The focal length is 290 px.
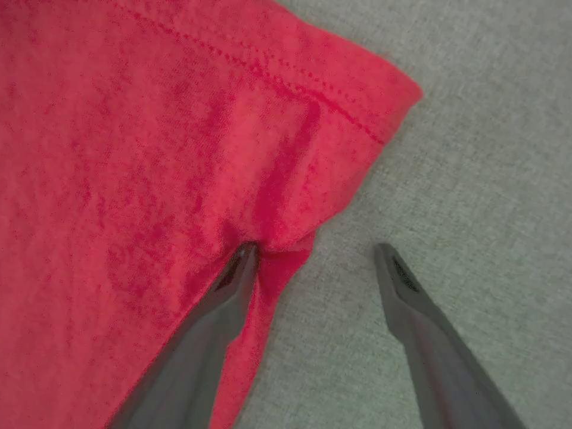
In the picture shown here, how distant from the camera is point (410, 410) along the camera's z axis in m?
0.10

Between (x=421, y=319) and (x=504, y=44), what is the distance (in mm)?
94

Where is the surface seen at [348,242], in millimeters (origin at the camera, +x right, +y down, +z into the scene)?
(22, 10, 102)

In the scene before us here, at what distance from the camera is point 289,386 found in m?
0.11

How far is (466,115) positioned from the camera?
0.09m

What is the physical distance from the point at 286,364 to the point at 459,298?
0.221 ft

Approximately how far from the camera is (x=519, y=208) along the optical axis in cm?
9.5

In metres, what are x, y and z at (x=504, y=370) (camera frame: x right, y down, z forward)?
(0.083, 0.060, 0.102)

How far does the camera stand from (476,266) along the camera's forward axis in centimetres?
10.0

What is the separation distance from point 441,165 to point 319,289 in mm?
61

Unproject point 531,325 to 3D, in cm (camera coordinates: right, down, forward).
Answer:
(9.1, 4.2, 9.9)

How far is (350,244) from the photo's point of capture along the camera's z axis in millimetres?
102

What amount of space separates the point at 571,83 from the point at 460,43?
43 millimetres

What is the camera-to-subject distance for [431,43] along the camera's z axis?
91 mm

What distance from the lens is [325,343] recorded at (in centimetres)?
10.5

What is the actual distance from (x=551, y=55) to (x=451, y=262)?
8.0 centimetres

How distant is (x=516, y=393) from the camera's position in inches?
4.04

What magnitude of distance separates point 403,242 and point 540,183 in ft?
0.17
